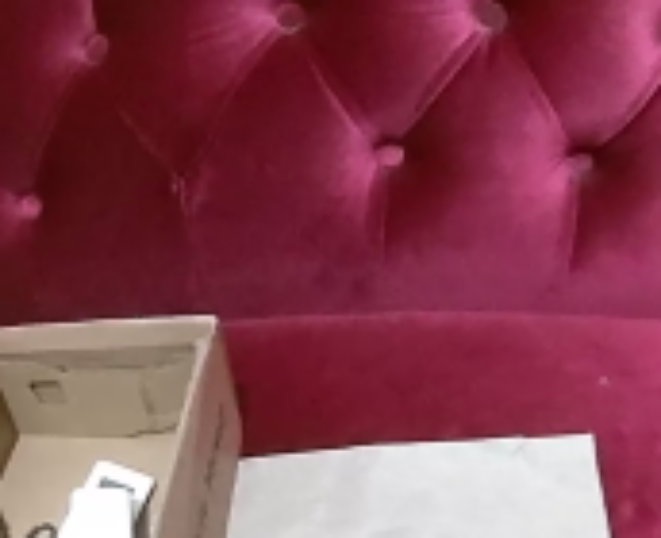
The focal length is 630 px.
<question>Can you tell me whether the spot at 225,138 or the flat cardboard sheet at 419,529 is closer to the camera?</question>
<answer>The flat cardboard sheet at 419,529 is nearer.</answer>
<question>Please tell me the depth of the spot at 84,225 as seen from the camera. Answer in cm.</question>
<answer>60 centimeters.</answer>
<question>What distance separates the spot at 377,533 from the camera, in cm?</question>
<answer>Roughly 39 centimeters from the viewpoint.</answer>
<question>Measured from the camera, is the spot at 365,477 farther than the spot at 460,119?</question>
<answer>no</answer>
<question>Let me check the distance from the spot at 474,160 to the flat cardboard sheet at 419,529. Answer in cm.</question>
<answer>Around 33 centimeters, point to point.</answer>
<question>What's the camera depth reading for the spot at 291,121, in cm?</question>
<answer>It's 55 centimeters away.</answer>
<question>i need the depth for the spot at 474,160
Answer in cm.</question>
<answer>55 centimeters from the camera.</answer>
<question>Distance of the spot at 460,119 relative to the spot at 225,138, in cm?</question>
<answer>Somewhere around 21 centimeters.</answer>
